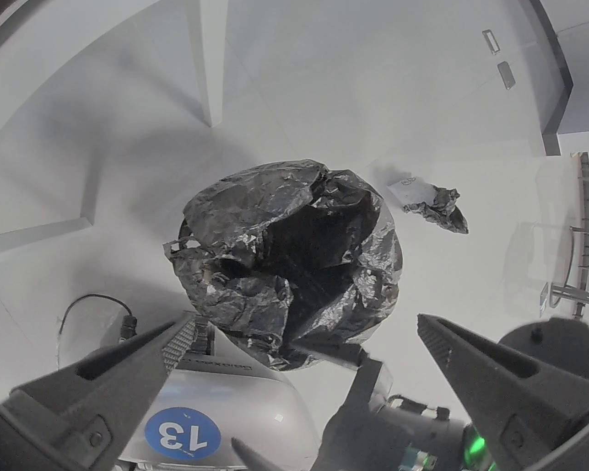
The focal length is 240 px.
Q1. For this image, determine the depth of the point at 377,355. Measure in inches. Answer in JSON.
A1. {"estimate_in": 26.1}

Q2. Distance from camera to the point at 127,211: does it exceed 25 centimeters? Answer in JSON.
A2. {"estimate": true}

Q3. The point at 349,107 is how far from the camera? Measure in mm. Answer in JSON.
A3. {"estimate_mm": 494}

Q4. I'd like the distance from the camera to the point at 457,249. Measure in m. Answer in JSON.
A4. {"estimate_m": 0.686}

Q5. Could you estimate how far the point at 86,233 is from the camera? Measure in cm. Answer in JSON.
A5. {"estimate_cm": 37.9}

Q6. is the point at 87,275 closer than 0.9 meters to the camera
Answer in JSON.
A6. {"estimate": true}

